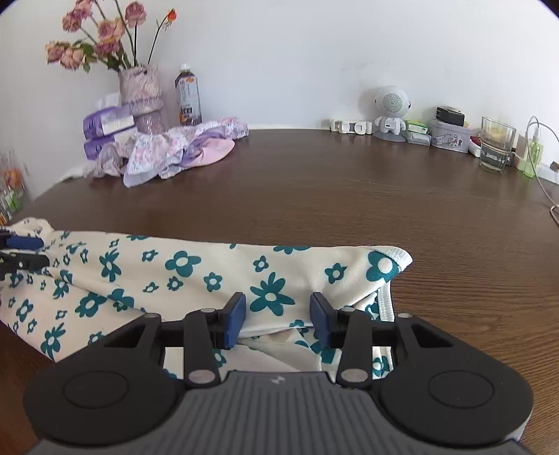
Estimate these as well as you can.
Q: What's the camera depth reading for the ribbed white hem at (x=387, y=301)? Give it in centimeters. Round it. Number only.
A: 17
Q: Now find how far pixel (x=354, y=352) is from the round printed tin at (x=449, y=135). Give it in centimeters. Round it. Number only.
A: 64
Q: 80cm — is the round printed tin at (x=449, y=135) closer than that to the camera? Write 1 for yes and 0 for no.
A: 1
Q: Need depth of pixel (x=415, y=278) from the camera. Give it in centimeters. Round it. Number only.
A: 19
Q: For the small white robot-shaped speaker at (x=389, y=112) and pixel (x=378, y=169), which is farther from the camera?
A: small white robot-shaped speaker at (x=389, y=112)
